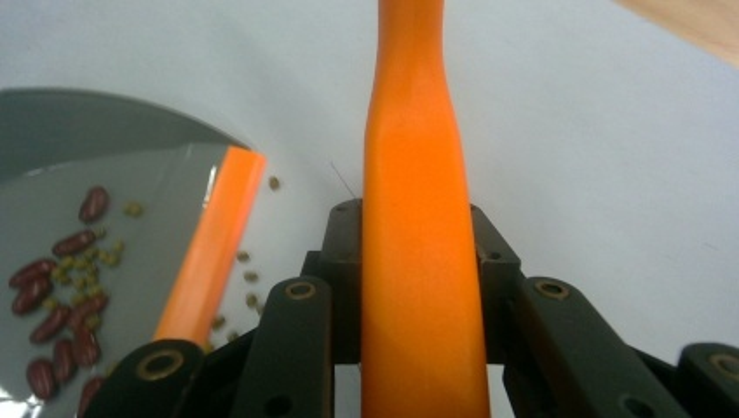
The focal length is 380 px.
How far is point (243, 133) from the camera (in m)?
0.183
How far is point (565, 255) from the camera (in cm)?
15.2
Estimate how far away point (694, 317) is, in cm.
14.0
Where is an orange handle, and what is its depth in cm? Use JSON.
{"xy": [424, 378], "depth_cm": 6.6}
